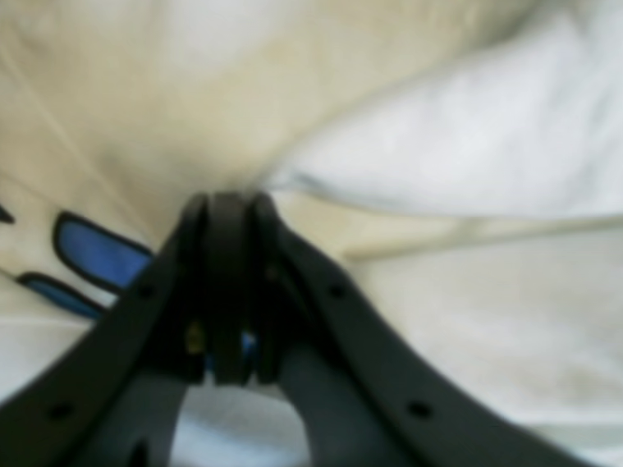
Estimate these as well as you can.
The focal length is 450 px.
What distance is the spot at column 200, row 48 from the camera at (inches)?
5.6in
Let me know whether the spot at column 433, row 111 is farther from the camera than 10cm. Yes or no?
Yes
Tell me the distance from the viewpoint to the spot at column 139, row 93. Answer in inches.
5.5in
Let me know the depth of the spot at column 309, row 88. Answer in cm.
15.0cm
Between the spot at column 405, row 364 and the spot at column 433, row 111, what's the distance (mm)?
95mm
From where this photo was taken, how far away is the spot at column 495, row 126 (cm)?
14.4cm
